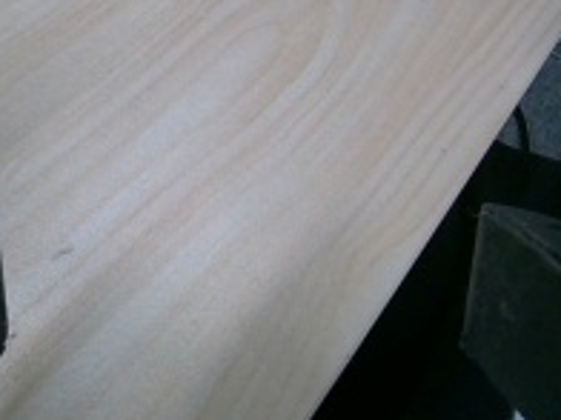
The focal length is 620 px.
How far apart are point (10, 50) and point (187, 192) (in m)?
0.058

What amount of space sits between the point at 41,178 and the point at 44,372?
42 mm

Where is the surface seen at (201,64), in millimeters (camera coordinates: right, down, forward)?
(-20, -37, 155)

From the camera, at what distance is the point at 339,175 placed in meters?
0.147

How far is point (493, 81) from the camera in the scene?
0.578 ft

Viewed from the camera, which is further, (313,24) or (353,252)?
(313,24)

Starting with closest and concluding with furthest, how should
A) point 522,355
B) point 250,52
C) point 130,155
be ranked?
point 522,355 < point 130,155 < point 250,52

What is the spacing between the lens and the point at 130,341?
11.6cm

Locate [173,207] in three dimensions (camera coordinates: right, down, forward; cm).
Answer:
(-2.3, -0.1, 13.3)

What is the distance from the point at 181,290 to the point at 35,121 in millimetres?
52

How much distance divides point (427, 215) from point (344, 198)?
0.064 feet

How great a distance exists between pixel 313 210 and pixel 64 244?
5.5 centimetres

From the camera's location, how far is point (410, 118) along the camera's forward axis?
6.38 inches

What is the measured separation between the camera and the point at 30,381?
10.7 cm

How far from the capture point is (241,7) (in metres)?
0.169

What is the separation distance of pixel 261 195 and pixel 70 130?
4.6 centimetres

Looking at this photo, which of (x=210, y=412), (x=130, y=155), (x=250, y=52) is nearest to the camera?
(x=210, y=412)

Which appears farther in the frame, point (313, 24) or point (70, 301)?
point (313, 24)

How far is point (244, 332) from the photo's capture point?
122 mm

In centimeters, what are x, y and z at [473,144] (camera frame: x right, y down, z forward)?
(4.7, -1.7, 16.3)

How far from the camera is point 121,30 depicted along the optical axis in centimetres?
15.4

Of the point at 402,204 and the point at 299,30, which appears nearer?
the point at 402,204

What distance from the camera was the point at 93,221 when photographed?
12.6 centimetres
